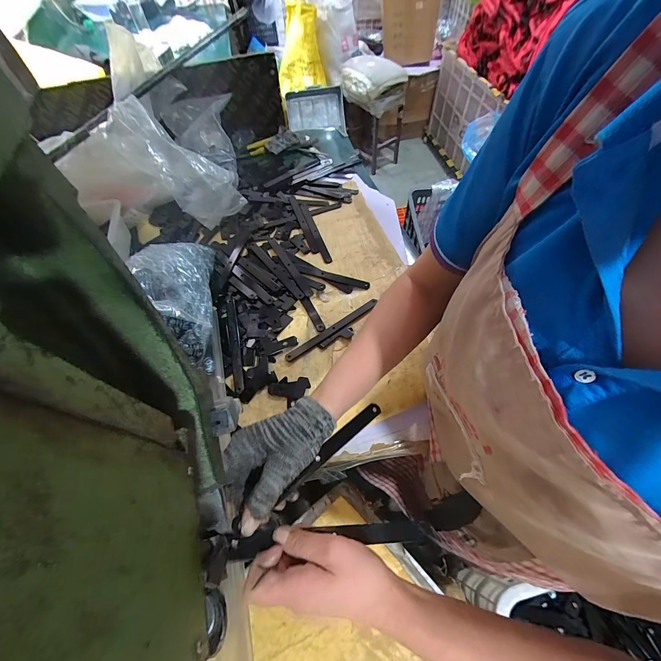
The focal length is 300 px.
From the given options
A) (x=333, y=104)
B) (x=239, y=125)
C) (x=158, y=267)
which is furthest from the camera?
(x=333, y=104)

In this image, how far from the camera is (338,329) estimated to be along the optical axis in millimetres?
539

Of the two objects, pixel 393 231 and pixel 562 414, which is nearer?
pixel 562 414

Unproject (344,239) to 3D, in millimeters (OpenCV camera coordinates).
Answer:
(32, -210, 687)

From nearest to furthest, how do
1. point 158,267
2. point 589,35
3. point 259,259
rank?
point 589,35 → point 158,267 → point 259,259

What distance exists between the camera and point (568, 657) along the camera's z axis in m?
0.224

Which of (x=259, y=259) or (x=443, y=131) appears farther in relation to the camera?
(x=443, y=131)

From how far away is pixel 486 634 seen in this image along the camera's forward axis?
0.775 ft

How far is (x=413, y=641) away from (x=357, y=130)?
2799 millimetres

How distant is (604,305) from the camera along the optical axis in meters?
0.165

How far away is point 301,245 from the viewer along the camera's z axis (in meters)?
0.677

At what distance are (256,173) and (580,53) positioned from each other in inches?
32.48

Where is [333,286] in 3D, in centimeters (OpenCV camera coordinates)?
(0.6, -9.0, 60.3)

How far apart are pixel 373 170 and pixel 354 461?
2532 mm

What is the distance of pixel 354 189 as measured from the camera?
778 mm

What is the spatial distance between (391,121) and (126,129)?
2104mm

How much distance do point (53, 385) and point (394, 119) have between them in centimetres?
266.3

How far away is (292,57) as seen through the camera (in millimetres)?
2200

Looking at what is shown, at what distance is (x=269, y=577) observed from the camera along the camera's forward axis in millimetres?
251

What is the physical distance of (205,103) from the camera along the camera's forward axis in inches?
35.29

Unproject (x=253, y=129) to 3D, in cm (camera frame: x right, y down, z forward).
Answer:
(-24.5, -63.7, 94.3)

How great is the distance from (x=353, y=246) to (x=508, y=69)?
1.790m
